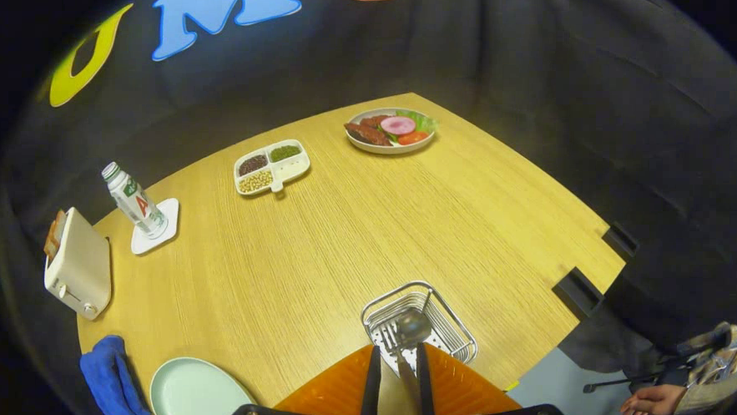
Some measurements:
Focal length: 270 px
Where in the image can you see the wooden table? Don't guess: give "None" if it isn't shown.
<379, 223>
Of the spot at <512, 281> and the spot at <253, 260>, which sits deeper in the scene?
The spot at <253, 260>.
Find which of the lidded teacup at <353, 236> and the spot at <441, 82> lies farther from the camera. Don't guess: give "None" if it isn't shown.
None
